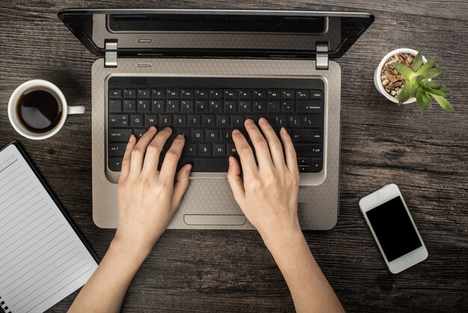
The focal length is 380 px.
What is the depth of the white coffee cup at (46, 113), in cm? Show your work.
Edges: (12, 127), (61, 91)
Real size across the view ≈ 10.7 cm
Size in pixels = √((61 - 12)² + (127 - 91)²) = 61 px
Depth = focal length · real size / size in pixels = 380 · 10.7 / 61 = 66.7 cm
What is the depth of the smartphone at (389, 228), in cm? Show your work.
Edges: (375, 190), (411, 266)
Real size across the view ≈ 16.2 cm
Size in pixels = √((411 - 375)² + (266 - 190)²) = 84 px
Depth = focal length · real size / size in pixels = 380 · 16.2 / 84 = 73.3 cm
